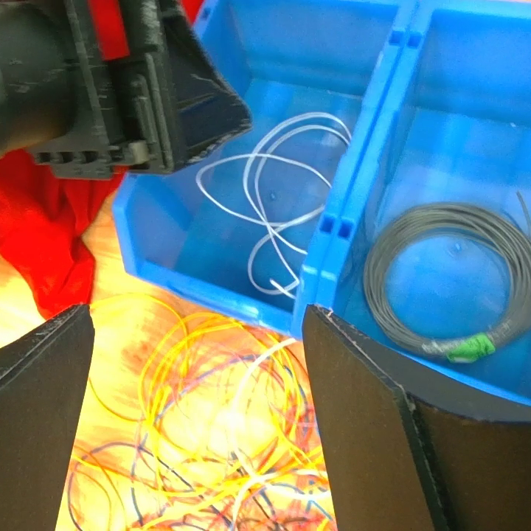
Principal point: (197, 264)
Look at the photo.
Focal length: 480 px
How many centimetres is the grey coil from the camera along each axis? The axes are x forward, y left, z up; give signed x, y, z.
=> (35.9, -20.3, 3.3)
